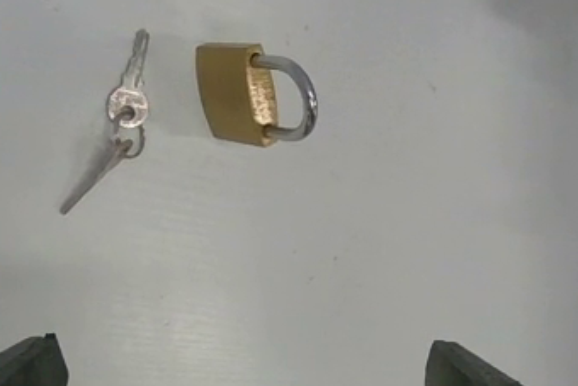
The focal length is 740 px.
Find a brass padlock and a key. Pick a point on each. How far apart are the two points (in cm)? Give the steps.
Brass padlock: at (232, 65), depth ≈ 26.4 cm
Key: at (118, 152), depth ≈ 26.5 cm
Difference in the image plane ≈ 5.1 cm
Depth difference = 26.5 − 26.4 = 0.1 cm
Straight-line distance = √(difference in the image plane² + depth difference²) = √(5.1² + 0.1²) = 5.1 cm
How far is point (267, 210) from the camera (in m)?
0.322
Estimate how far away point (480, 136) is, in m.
0.409
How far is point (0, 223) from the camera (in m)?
0.246
